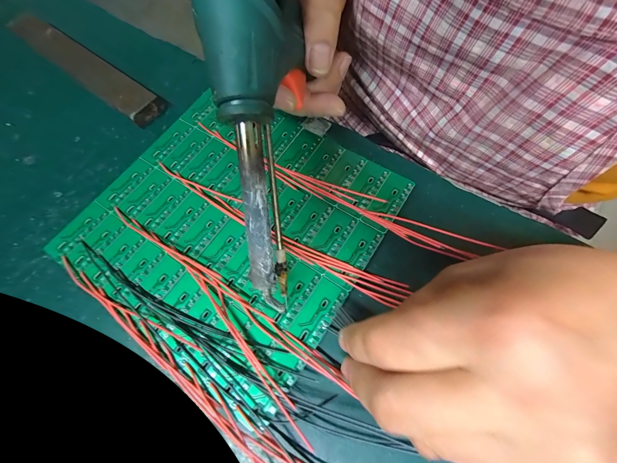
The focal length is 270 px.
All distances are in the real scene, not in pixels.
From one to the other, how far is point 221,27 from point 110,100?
0.185 metres

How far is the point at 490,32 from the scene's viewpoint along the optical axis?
5.43 inches

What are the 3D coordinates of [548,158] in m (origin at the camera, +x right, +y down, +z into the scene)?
(0.135, -0.041, 0.155)

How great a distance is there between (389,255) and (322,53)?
13.2 centimetres

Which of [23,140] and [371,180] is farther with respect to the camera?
[23,140]

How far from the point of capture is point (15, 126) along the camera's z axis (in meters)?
0.249

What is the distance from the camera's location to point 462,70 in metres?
0.162

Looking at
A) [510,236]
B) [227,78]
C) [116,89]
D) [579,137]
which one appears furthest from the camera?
[116,89]

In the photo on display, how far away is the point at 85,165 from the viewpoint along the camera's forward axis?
232 mm

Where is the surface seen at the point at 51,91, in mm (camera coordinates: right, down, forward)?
(-243, -132, 260)

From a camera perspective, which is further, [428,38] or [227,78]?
[428,38]

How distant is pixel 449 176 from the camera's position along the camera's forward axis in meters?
0.231

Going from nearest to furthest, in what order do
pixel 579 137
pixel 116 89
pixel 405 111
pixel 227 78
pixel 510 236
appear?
pixel 227 78
pixel 579 137
pixel 510 236
pixel 405 111
pixel 116 89

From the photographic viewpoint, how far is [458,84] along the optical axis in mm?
169

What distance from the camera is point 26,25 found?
0.278m

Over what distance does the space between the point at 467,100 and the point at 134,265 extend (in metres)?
0.245

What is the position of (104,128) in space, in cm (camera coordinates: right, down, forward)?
(-18.1, -9.2, 24.5)

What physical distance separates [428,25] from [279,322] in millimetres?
193

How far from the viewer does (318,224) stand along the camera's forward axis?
0.641 feet

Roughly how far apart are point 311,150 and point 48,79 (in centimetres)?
26.2

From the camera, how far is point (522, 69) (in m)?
0.143

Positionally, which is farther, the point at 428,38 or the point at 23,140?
the point at 23,140

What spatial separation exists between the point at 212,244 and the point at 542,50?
0.699 feet
